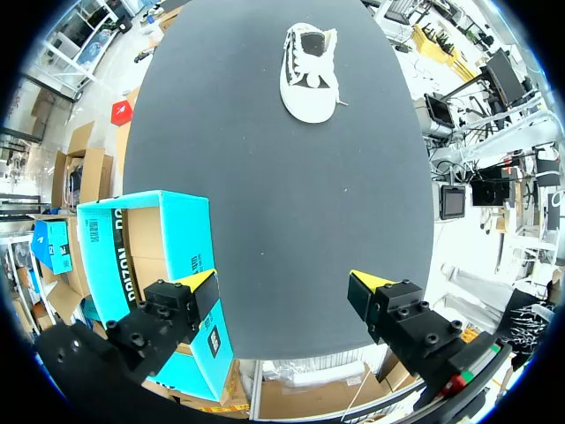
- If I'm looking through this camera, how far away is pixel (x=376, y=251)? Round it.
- 32 cm
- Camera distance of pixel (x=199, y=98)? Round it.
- 31 cm
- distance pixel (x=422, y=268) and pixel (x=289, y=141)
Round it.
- 40 cm
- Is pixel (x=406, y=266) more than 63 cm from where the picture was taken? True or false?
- false
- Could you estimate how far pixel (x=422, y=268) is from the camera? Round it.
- 32 cm
